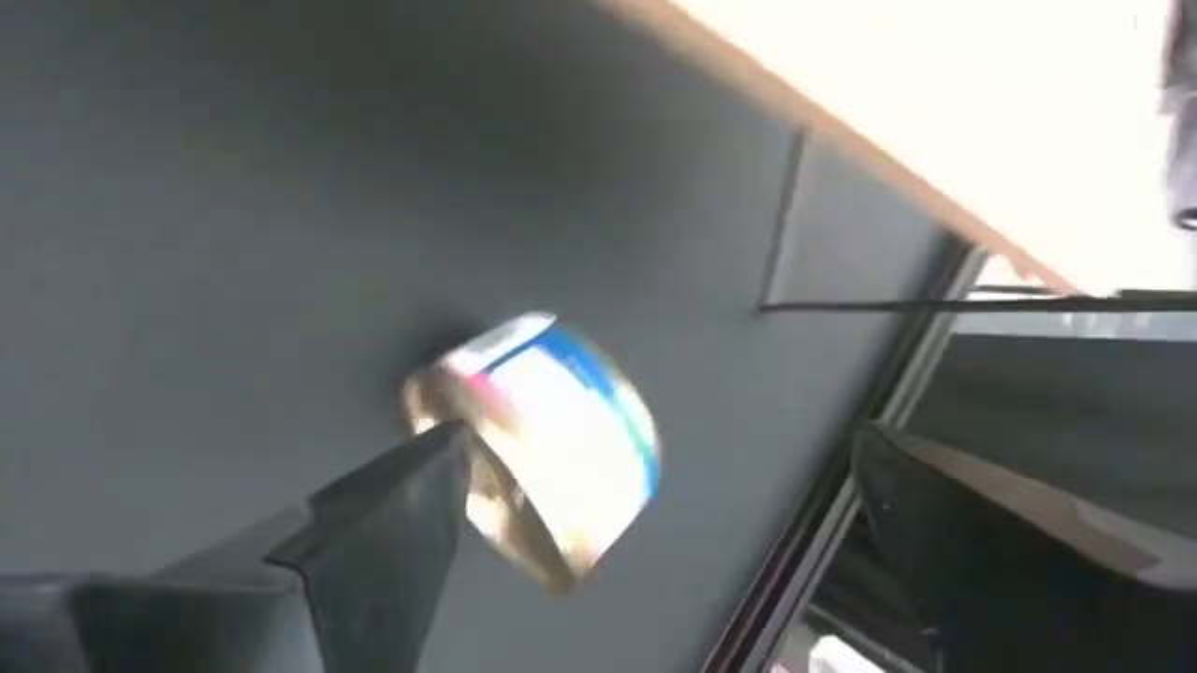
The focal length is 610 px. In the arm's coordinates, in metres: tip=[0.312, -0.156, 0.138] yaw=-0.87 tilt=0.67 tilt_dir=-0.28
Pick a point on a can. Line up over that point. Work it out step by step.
Can: pixel (543, 395)
Spot straight below the gripper: (500, 405)
Gap right in the picture ~ 0.014 m
Gap up in the picture ~ 0.003 m
Picture right, in the arm's axes = (cos(yaw), sin(yaw)) = (cos(-0.87), sin(-0.87)) = (0.645, -0.764)
Picture up, in the arm's axes = (-sin(yaw), cos(yaw)) = (0.764, 0.645)
Move = gap right * picture right + gap up * picture up = 0.014 * (0.645, -0.764) + 0.003 * (0.764, 0.645) = (0.011, -0.009) m
New position = tip + move = (0.312, -0.156) + (0.011, -0.009) = (0.323, -0.165) m
Distance to move = sqrt(0.011**2 + (-0.009)**2) = 0.014 m
Already lined up (within 0.02 m)? 0.014 < 0.02, so yes
